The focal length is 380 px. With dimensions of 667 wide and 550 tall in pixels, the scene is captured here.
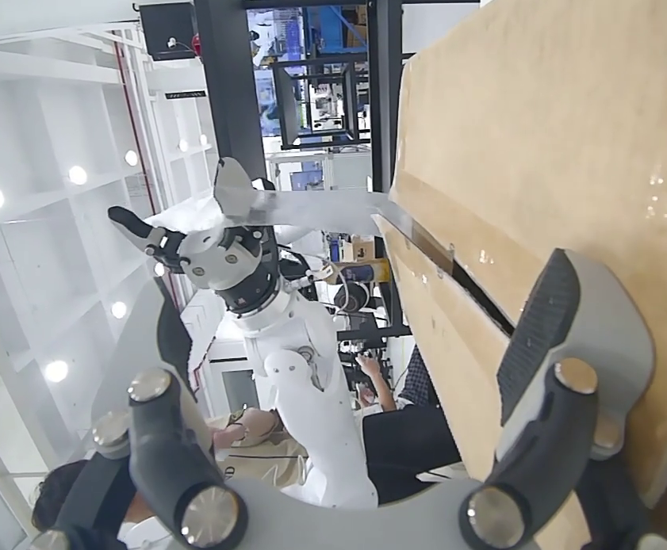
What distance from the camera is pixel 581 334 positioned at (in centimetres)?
7.4

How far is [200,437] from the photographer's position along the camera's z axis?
78mm

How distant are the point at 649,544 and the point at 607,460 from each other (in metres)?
0.016

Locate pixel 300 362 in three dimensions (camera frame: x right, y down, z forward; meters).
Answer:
(-0.038, 0.102, 0.460)

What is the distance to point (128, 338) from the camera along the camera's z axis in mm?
96

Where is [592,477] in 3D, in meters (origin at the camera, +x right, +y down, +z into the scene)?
(0.053, 0.042, 0.075)

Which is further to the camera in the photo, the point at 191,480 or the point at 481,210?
the point at 481,210

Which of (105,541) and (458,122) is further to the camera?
(458,122)

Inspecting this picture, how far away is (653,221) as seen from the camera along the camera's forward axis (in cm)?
7.4

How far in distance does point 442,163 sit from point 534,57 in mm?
101

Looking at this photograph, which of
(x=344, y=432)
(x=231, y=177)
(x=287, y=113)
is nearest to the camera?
(x=231, y=177)

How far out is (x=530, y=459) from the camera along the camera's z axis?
0.063 m

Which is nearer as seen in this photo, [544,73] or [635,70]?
[635,70]

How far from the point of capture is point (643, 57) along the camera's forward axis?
71mm

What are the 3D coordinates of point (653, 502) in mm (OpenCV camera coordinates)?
(66, 48, 74)

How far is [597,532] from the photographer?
7.2 centimetres

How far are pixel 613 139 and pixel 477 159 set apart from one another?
8.3 centimetres

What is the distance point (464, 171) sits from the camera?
0.594ft

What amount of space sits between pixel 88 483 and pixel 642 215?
0.413 ft

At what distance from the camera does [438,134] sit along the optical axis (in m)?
0.216

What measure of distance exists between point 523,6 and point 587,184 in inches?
2.75

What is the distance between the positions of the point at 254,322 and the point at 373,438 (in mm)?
718

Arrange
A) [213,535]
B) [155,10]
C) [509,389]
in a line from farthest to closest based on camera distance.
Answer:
[155,10]
[509,389]
[213,535]
